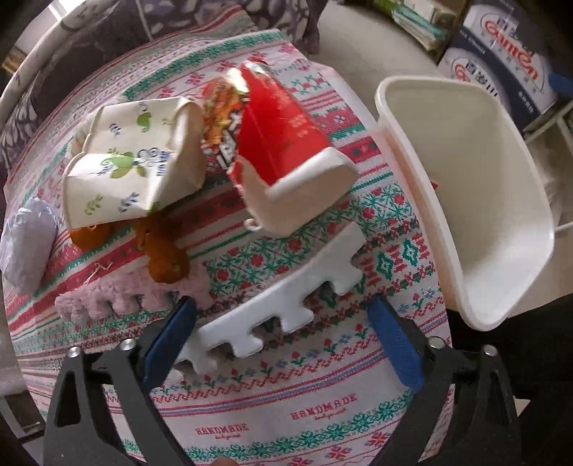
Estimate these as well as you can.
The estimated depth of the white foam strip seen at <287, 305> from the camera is 10.7 centimetres.
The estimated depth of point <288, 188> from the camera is 8.6 centimetres.
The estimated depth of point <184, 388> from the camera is 10.8 centimetres.
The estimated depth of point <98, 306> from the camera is 11.1 centimetres.
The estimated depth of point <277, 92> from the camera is 9.0 centimetres.
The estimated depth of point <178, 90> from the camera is 14.4 centimetres.
